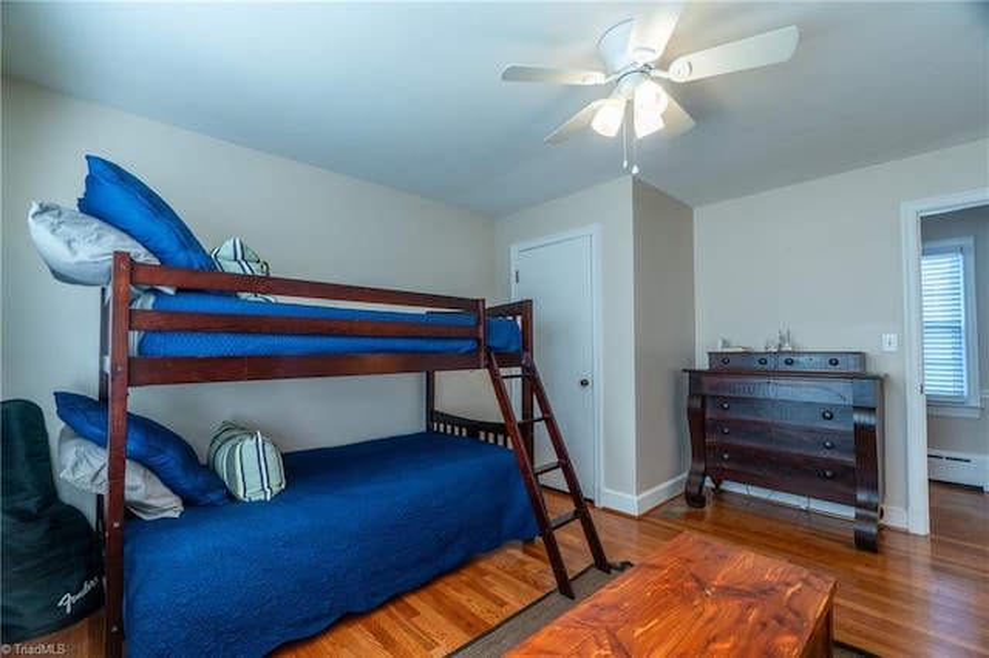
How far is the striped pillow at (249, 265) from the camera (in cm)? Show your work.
Edge pixels: (227, 239), (272, 302)
Actual span ≈ 33.7 cm
Apparent span = √((272 - 227)² + (302 - 239)²) = 77 px
Focal length ≈ 430 px
Distance = focal length · actual span / apparent span = 430 · 33.7 / 77 = 188.2 cm
